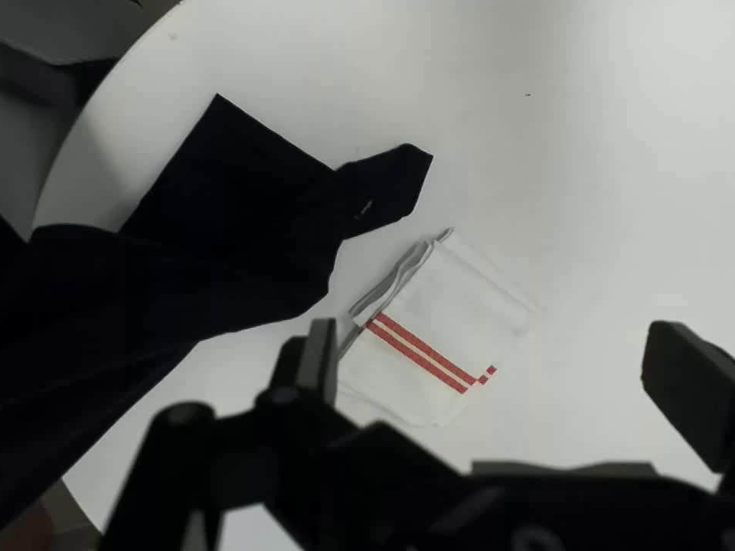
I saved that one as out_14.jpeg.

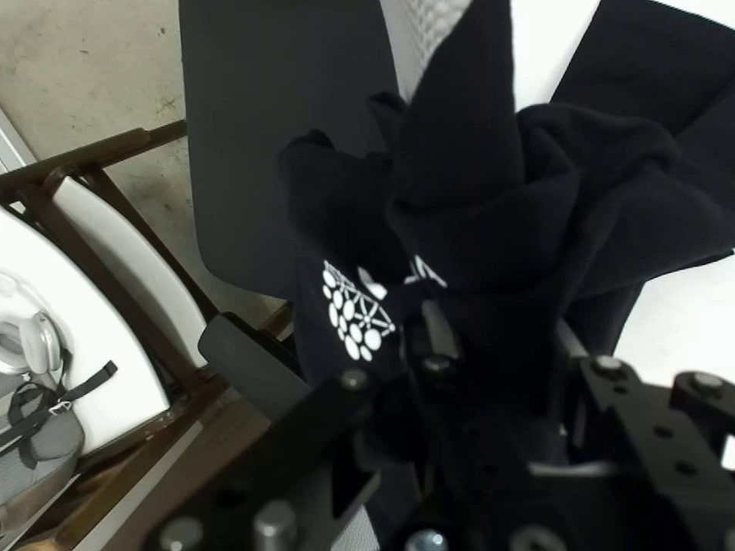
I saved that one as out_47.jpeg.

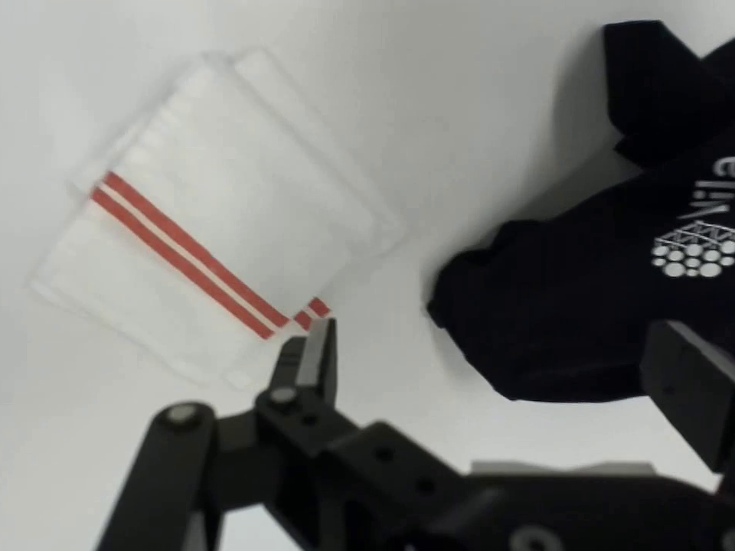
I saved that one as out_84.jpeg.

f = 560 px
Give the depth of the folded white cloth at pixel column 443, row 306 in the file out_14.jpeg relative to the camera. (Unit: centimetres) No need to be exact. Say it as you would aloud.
fifty-six centimetres
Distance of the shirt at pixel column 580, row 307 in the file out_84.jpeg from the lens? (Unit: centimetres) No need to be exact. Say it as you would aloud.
thirty-four centimetres
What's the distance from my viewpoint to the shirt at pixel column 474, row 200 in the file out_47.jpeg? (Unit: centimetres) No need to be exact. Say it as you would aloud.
sixteen centimetres
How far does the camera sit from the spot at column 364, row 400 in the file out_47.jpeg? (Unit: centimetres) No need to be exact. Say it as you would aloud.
eleven centimetres
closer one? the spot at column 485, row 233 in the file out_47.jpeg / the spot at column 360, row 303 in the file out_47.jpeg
the spot at column 485, row 233 in the file out_47.jpeg
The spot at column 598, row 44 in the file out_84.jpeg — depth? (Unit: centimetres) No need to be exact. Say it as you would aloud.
thirty-two centimetres
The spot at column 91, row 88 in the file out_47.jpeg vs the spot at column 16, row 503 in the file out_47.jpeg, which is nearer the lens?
the spot at column 16, row 503 in the file out_47.jpeg
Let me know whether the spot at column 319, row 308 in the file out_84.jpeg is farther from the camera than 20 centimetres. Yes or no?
yes
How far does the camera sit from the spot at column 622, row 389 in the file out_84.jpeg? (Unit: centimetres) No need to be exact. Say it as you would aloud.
thirty-seven centimetres
